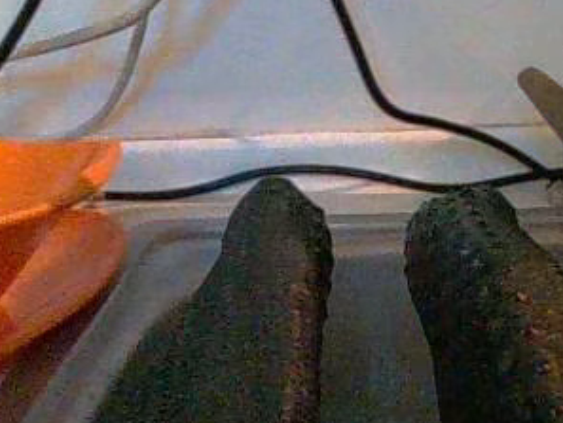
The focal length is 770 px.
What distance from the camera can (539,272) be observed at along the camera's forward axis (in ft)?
0.254

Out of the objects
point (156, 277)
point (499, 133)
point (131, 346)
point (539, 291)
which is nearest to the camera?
point (539, 291)

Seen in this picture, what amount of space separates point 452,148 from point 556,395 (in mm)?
409

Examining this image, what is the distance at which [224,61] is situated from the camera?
0.466 meters

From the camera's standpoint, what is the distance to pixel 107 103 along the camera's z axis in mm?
476

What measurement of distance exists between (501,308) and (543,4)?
0.413m

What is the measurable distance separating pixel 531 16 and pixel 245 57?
17.5cm

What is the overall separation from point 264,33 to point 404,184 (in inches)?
4.95

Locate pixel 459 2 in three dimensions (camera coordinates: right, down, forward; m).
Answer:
(0.107, -0.125, 0.445)

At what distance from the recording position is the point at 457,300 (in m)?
0.084

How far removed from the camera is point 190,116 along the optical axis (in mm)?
481

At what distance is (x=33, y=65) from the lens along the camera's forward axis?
46.8cm

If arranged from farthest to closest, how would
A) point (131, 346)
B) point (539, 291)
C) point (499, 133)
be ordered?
point (499, 133)
point (131, 346)
point (539, 291)

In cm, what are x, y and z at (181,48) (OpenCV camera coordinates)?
(-6.1, -10.0, 46.3)

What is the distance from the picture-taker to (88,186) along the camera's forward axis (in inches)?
11.25

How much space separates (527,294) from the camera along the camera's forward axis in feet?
0.243

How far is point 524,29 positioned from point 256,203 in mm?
395

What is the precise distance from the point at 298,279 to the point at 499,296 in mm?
20

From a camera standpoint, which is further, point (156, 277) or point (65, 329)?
point (156, 277)

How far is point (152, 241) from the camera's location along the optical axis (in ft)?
1.329

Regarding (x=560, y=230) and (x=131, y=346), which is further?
(x=560, y=230)

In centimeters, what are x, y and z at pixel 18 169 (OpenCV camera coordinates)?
(-12.3, -2.0, 36.2)

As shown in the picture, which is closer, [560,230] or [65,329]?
[65,329]
